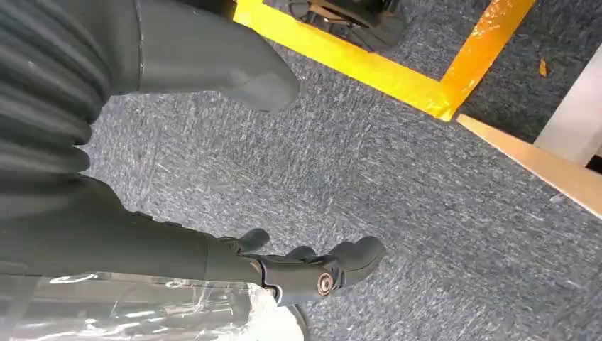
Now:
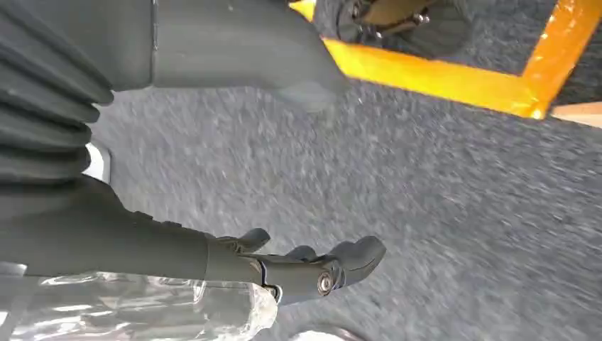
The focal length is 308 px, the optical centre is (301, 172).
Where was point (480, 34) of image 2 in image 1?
[414, 37]
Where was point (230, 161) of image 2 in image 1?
[172, 116]
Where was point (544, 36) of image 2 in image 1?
[462, 50]
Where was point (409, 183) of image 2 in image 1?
[337, 161]
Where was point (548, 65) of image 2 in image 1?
[461, 76]
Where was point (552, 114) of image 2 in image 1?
[457, 119]
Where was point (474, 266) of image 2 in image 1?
[379, 236]
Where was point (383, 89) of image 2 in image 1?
[325, 70]
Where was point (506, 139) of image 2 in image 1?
[419, 134]
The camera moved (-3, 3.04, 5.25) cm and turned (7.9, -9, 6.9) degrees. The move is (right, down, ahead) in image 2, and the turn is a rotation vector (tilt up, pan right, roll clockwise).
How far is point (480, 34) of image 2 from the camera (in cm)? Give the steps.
Match in image 1: (414, 37)
Lens distortion: small
Corrected for the turn = (414, 37) rotated by (-7.9, 9, -6.9) degrees = (449, 62)
Disparity in x = 449 - 480 = -31 px
Pixels from centre = 449 - 301 = 148 px
Depth = (focal length × move right - pixels from centre × move ahead) / disparity = (308 × (-3) - 148 × 5.25) / (-31) = (-924 - 777) / (-31) = -1701 / (-31) = 54.9 cm
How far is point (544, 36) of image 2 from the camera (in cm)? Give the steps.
Match in image 1: (462, 50)
Lens distortion: small
Corrected for the turn = (462, 50) rotated by (-7.9, 9, -6.9) degrees = (504, 66)
Disparity in x = 504 - 544 = -40 px
Pixels from centre = 504 - 301 = 203 px
Depth = (focal length × move right - pixels from centre × move ahead) / disparity = (308 × (-3) - 203 × 5.25) / (-40) = (-924 - 1065.75) / (-40) = -1989.75 / (-40) = 49.7 cm
